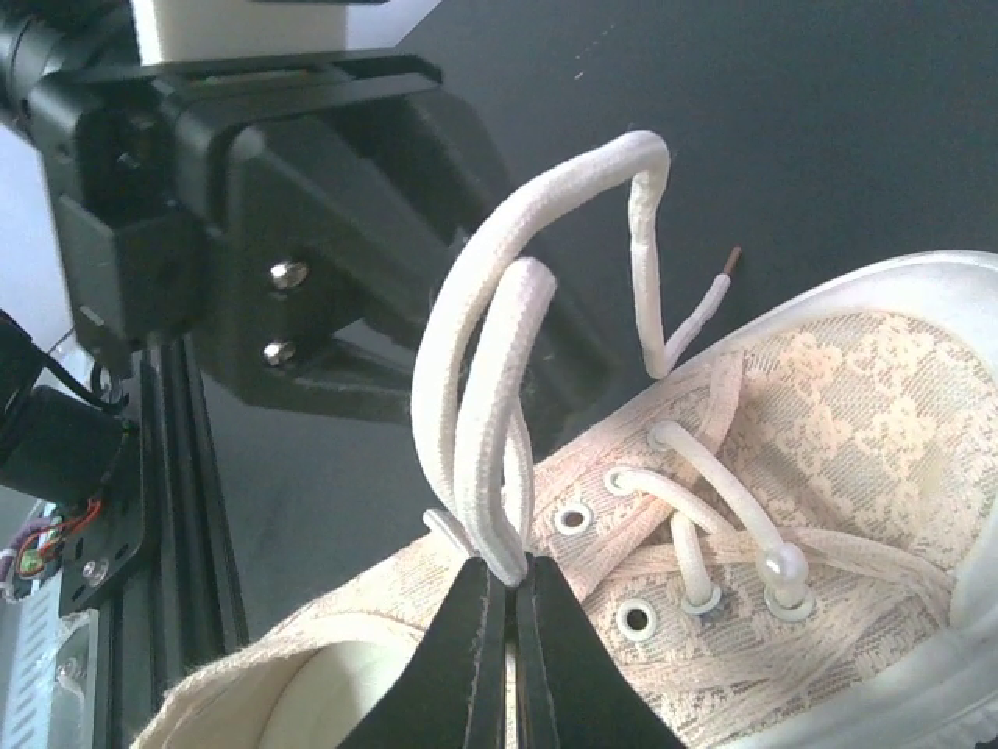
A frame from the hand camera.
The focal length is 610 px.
To be level with the shoe, the gripper must still advance 2.5 cm.
Compared with the fingertips, the shoe sits off to the side by 5.3 cm right.
